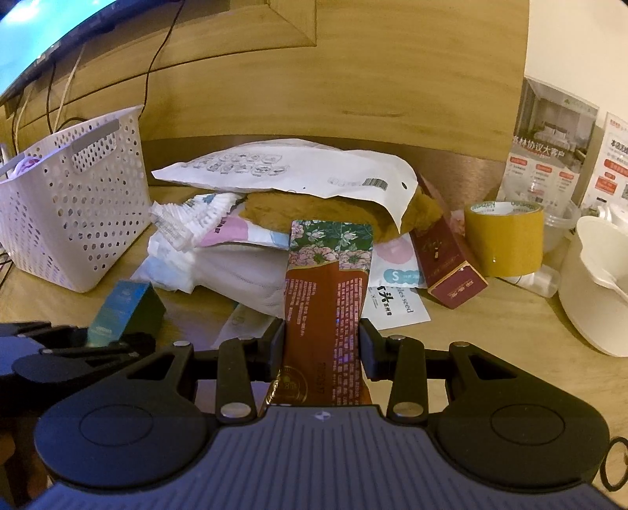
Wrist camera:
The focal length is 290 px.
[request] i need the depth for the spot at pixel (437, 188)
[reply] 35.5 centimeters
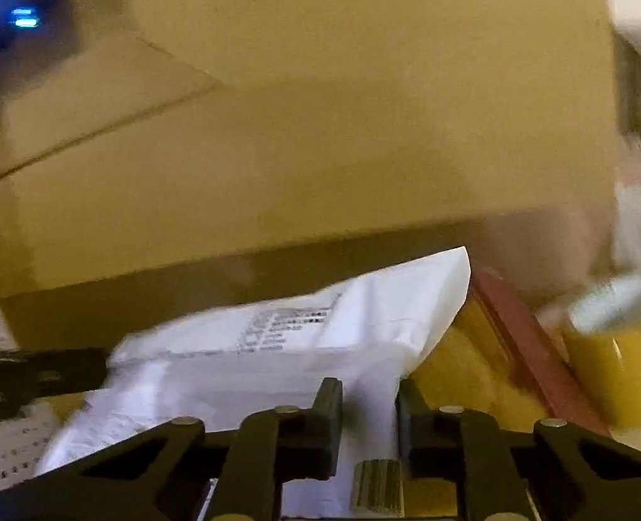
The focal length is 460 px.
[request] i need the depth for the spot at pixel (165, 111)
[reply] 30.4 centimeters
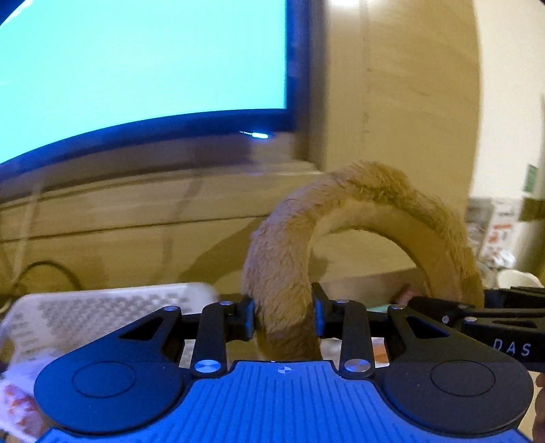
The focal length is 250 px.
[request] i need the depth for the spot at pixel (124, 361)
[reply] 5.6 centimeters
